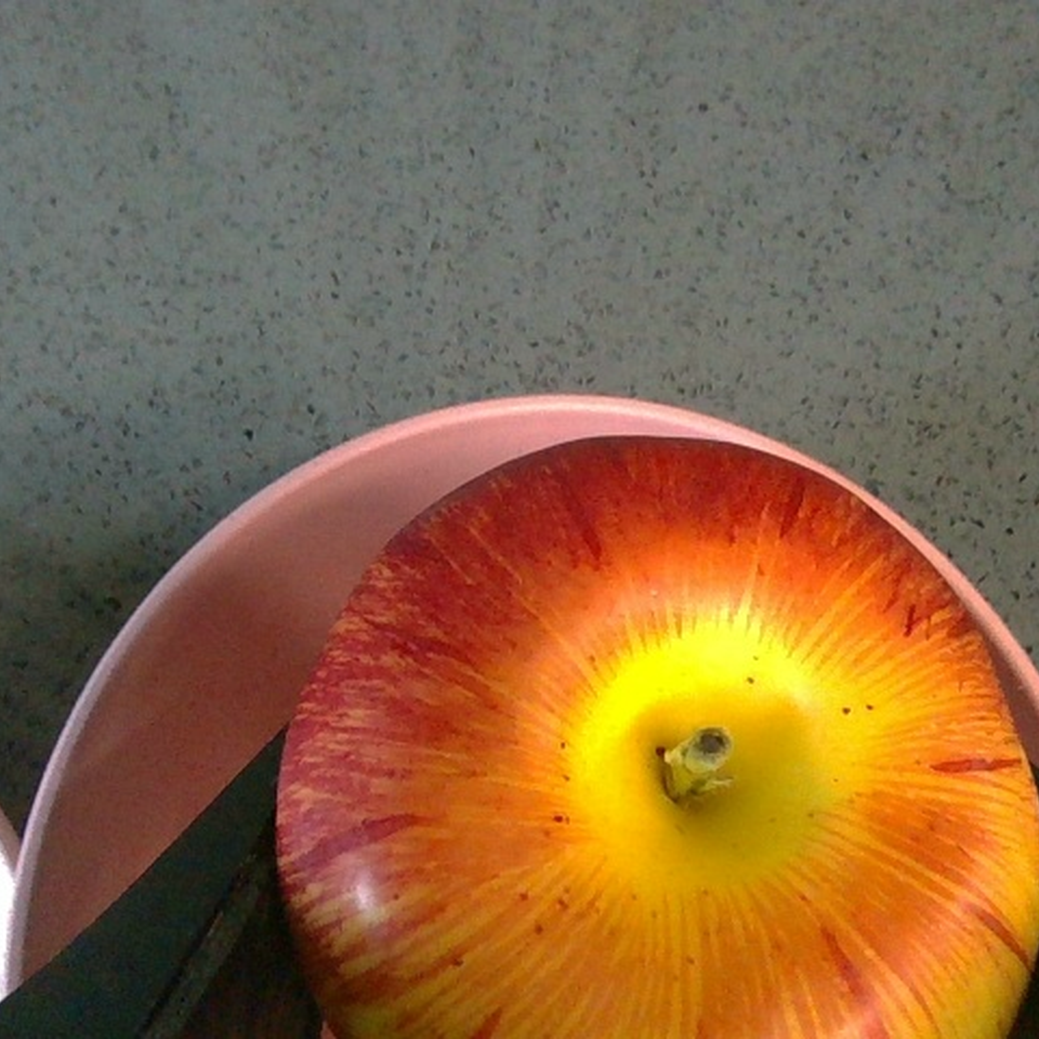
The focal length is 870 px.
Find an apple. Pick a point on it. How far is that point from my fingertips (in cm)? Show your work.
Where the fingertips would meet: at (609, 714), depth ~ 10.2 cm
Apple: at (656, 758), depth ~ 7.1 cm
Forward = object depth - fingertip depth = 7.1 - 10.2 = -3.1 cm
Right of the fingertips ~ 0.1 cm
Down from the fingertips ~ -0.3 cm
Distance = sqrt(forward**2 + right**2 + down**2) = sqrt((-3.1)**2 + 0.1**2 + (-0.3)**2) = 3.1 cm
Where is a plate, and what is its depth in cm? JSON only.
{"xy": [200, 617], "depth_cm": 11.4}
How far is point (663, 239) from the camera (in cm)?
22.7
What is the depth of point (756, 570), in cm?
7.4
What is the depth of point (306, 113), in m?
0.24
